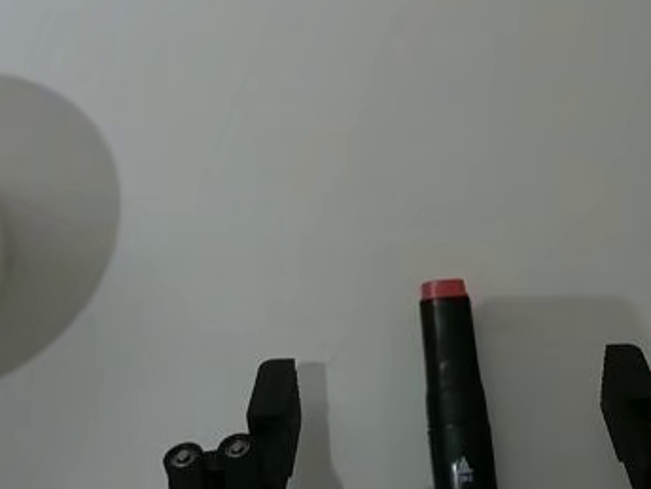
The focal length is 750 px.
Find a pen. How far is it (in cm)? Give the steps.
Location: (447, 389)
Edge pixels: (427, 410), (485, 403)
Size in the image = sqrt((485 - 427)^2 + (410 - 403)^2) = 58 px
True size: about 1.5 cm
Distance = focal length * true size / size in the image = 750 * 1.5 / 58 = 19.4 cm
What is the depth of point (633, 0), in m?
0.26
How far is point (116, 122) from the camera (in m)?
0.23
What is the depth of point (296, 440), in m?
0.16
